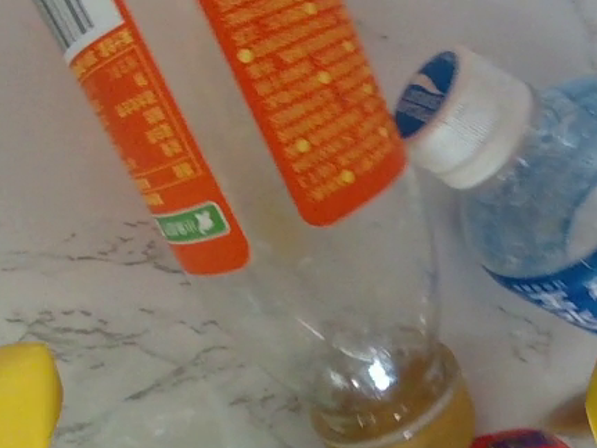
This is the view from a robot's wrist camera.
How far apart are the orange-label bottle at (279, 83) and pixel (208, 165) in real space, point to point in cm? 1.9 centimeters
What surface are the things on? A white, marble-patterned surface
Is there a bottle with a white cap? Yes, there is.
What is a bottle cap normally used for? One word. Sealing
